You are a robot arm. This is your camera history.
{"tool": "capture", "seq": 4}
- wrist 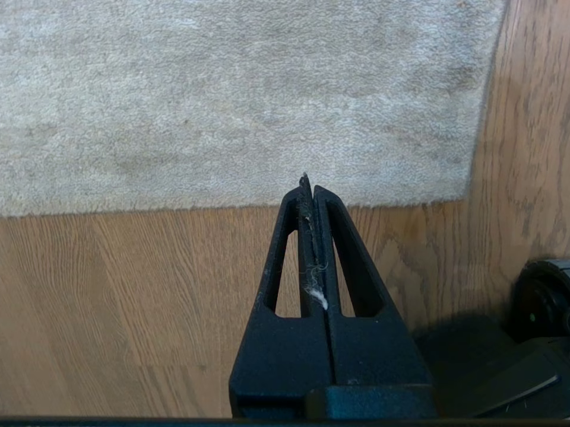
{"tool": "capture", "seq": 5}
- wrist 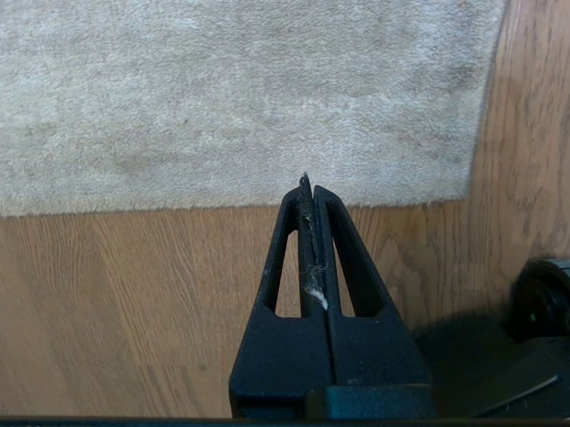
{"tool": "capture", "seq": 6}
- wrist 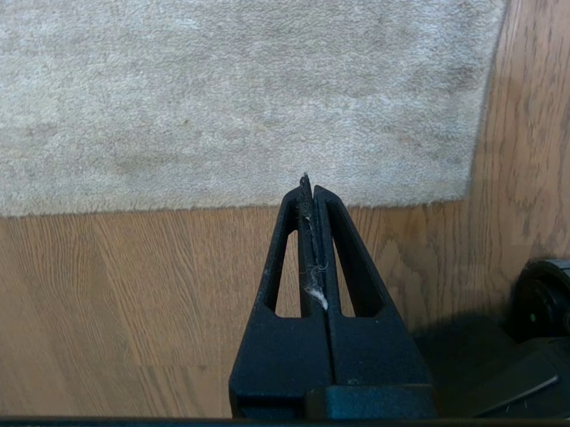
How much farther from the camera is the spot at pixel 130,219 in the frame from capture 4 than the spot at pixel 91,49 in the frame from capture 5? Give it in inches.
3.7
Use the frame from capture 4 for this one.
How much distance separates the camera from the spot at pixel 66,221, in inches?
20.3
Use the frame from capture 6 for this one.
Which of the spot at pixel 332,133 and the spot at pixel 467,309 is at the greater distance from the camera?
spot at pixel 467,309
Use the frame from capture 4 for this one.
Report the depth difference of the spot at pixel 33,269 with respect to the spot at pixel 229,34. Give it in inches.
5.6
